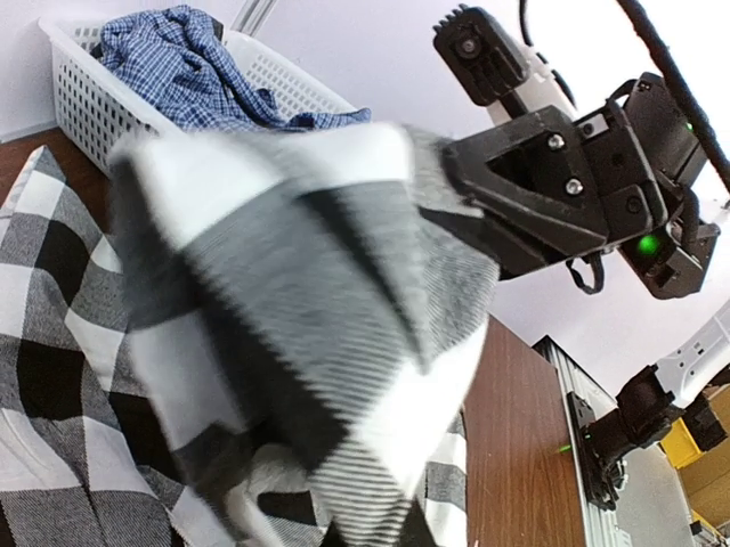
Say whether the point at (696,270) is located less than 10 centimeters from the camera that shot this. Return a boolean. False
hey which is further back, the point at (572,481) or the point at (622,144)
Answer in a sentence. Of the point at (572,481) and the point at (622,144), the more remote from the camera is the point at (572,481).
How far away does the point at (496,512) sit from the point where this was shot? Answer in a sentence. Seen from the camera, the point at (496,512) lies at a depth of 28.4 centimeters.
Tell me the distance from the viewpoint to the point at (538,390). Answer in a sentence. The distance from the camera to the point at (538,390) is 49.0 centimeters.
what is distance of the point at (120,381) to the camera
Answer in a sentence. From the viewpoint of this photo, the point at (120,381) is 17.0 centimeters away.
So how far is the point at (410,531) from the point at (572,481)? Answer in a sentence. The actual distance between the point at (410,531) and the point at (572,481) is close to 44.2 centimeters.
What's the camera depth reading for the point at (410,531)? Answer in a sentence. The camera is separated from the point at (410,531) by 6.2 centimeters.
